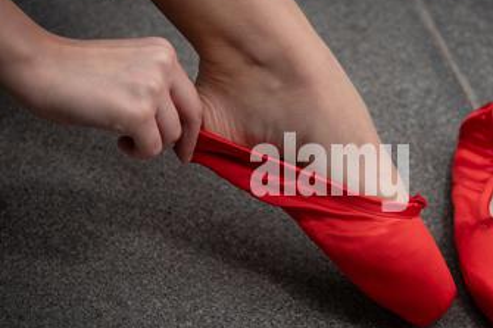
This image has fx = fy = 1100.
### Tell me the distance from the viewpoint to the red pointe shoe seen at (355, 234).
approx. 76.5cm

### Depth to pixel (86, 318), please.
approx. 78.1cm

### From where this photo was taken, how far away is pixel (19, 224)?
approx. 83.5cm

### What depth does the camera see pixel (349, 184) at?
approx. 77.6cm

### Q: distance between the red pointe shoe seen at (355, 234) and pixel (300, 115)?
approx. 9.1cm

